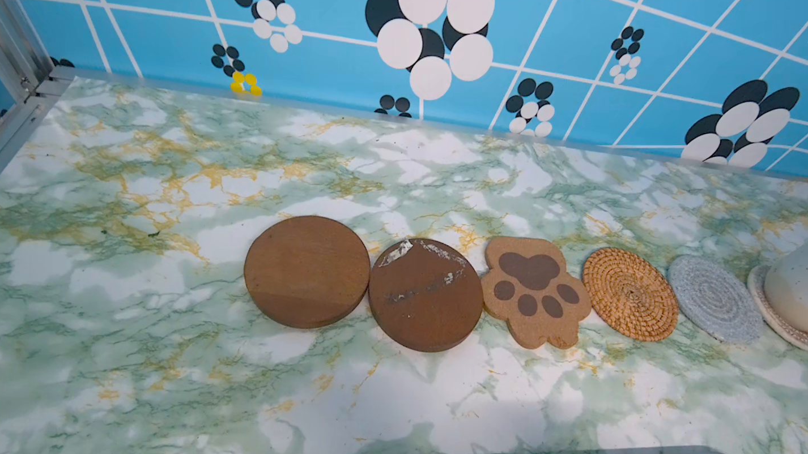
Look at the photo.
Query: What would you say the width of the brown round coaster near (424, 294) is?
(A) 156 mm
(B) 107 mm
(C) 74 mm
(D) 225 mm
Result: B
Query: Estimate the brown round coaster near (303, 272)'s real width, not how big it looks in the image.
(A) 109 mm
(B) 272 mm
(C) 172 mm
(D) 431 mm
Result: A
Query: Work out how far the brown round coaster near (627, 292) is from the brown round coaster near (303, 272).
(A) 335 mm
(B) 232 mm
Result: A
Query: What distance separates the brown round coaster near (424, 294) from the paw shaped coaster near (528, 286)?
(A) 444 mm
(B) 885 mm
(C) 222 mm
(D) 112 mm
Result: D
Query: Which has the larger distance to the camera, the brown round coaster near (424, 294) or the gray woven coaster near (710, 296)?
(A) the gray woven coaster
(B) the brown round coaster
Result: A
